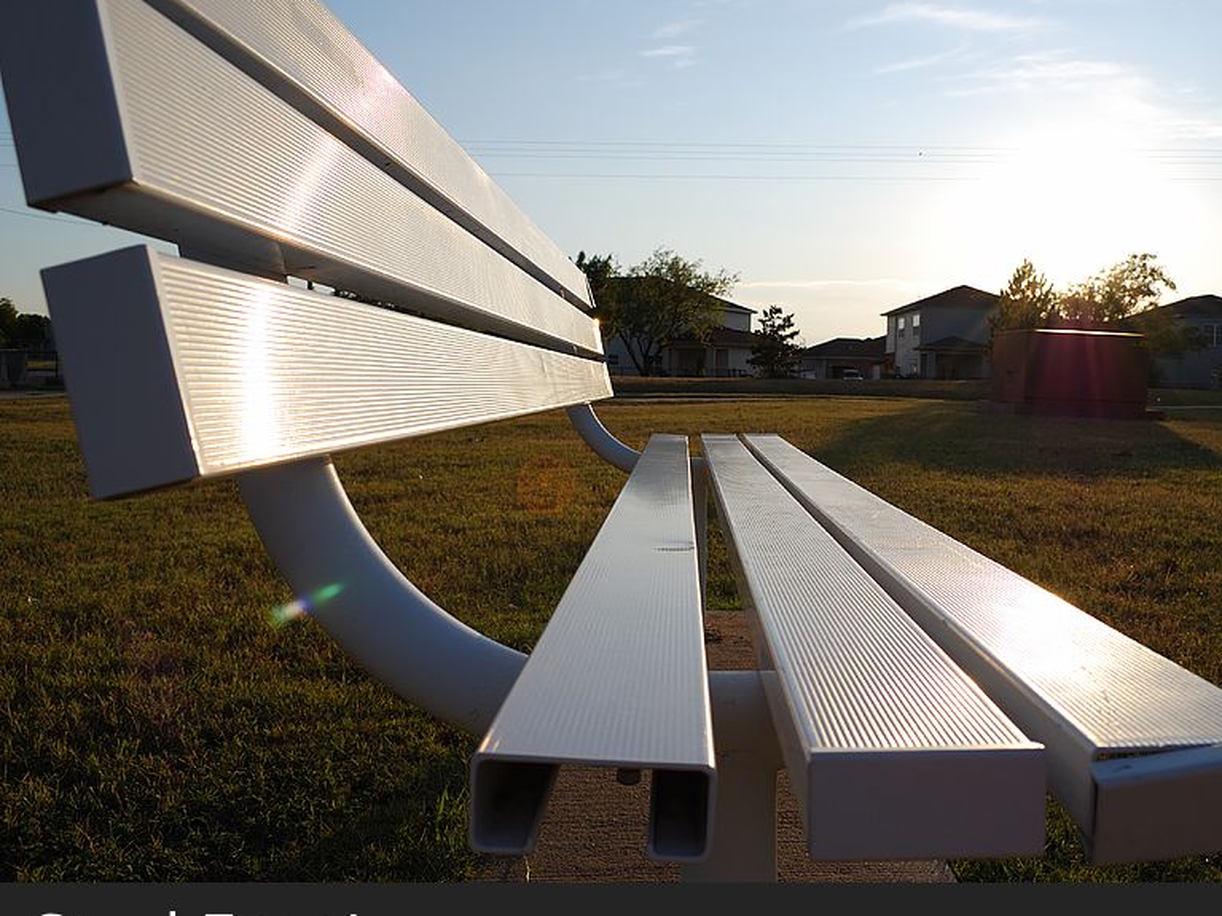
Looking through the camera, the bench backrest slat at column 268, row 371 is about 148cm away.
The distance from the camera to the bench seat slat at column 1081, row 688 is 145cm.
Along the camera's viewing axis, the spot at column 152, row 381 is 131cm out.
